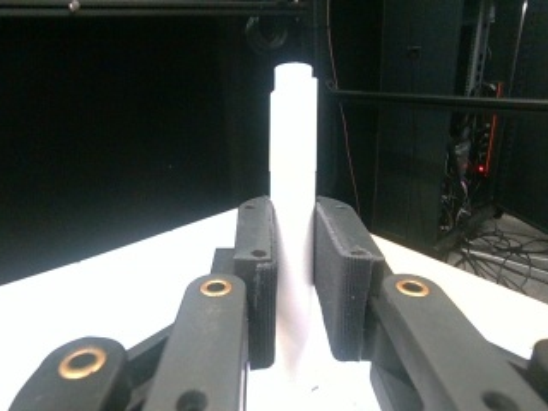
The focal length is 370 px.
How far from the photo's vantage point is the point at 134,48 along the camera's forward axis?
1027 millimetres

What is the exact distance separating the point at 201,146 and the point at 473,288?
0.988 m

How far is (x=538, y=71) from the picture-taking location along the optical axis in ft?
5.423

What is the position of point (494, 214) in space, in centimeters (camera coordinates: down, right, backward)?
(5.2, 120.9, -211.2)

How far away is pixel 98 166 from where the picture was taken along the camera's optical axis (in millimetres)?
1047

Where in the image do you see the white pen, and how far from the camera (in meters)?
(293, 146), 0.099 meters

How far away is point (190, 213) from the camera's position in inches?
50.28

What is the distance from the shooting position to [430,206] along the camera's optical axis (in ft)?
5.452

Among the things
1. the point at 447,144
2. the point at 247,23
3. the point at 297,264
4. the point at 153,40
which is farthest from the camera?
the point at 447,144

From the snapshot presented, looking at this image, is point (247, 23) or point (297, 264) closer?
point (297, 264)

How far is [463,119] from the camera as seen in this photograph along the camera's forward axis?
1822mm

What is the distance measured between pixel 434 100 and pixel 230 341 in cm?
118.0

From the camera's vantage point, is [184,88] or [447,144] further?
[447,144]

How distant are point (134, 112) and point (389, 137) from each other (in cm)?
112.3

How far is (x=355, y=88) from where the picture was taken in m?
1.601

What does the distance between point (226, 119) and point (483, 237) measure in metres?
1.497

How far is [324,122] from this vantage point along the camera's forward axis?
146.4 centimetres

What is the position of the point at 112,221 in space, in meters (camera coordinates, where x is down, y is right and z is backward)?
(0.050, -0.497, -1.114)
